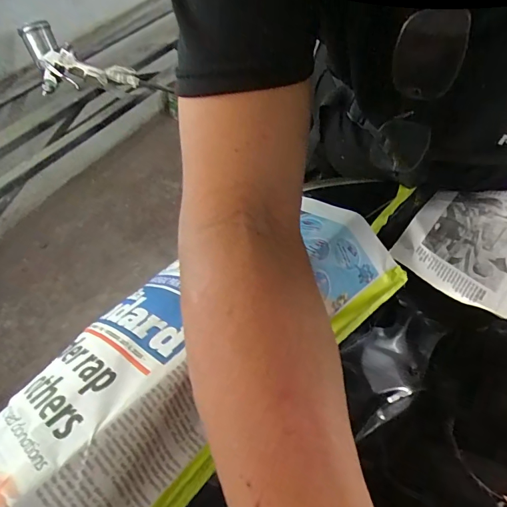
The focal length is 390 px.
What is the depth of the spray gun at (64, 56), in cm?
92.2
